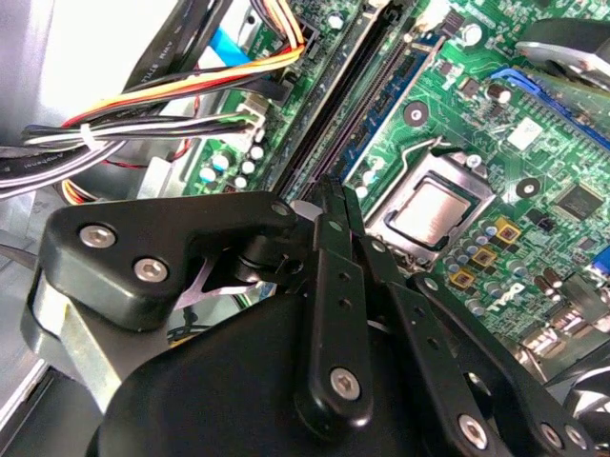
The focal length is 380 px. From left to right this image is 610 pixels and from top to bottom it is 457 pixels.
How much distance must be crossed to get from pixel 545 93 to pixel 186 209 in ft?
0.511

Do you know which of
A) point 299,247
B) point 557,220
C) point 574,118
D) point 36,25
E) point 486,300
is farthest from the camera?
point 486,300

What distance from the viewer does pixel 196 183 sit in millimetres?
198

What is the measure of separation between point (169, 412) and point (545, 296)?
250 millimetres

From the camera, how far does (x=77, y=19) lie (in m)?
0.174

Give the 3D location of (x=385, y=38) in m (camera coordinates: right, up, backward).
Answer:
(0.034, 0.078, -0.156)

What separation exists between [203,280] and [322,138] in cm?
10.0

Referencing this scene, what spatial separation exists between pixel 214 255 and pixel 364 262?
0.047 m

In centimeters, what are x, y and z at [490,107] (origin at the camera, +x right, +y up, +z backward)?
(8.7, 5.5, -17.5)

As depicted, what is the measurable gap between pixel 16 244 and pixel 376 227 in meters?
0.168

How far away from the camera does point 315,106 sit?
0.162 meters

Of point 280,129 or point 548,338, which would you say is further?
point 548,338

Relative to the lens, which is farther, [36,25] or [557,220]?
[557,220]

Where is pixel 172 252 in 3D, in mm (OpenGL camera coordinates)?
(-28, -6, -81)

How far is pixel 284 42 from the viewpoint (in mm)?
136

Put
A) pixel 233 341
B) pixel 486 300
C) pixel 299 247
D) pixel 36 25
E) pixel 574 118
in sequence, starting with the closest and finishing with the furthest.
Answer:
pixel 233 341
pixel 299 247
pixel 574 118
pixel 36 25
pixel 486 300

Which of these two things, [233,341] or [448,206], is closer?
[233,341]

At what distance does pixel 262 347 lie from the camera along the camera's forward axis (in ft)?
0.244

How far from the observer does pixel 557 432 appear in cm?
8.1

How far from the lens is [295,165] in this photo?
0.187 metres

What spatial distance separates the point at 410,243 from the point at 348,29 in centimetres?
11.4

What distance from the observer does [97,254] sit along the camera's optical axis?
7.1cm

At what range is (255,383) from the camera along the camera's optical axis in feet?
0.219
